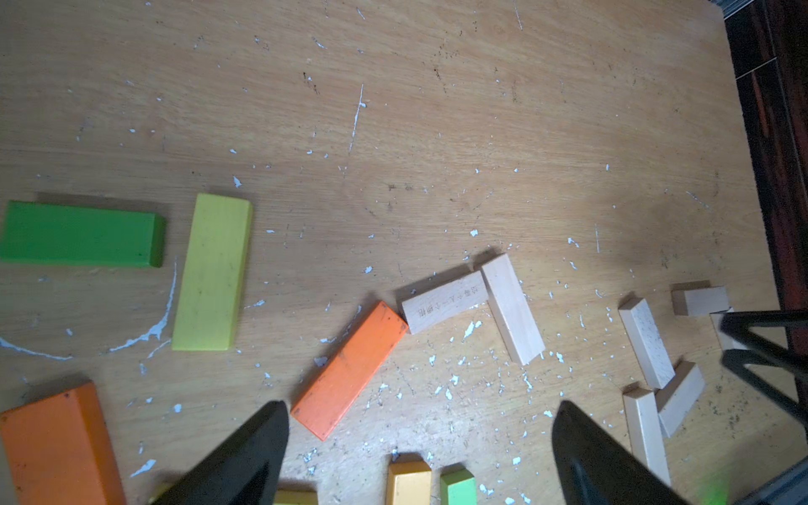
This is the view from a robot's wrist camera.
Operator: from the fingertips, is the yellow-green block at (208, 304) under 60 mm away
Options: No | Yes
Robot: No
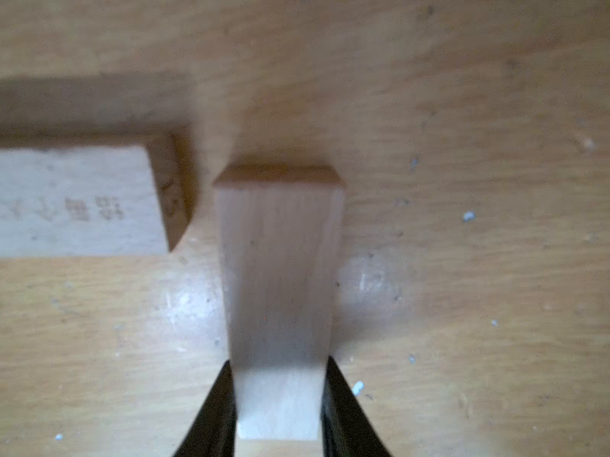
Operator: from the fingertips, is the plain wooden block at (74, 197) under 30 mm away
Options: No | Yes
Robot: No
